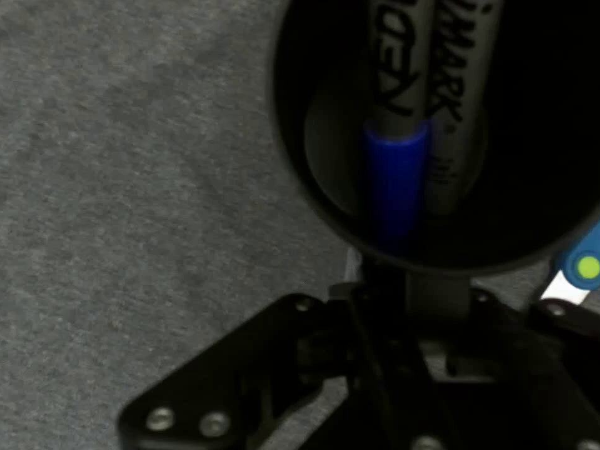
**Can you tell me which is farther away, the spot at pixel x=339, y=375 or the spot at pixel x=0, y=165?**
the spot at pixel x=0, y=165

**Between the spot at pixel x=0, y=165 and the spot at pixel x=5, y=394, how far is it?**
4.2 inches

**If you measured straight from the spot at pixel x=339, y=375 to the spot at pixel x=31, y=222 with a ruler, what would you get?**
6.7 inches

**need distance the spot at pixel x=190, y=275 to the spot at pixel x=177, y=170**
1.9 inches

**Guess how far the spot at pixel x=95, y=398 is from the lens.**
8.5 inches

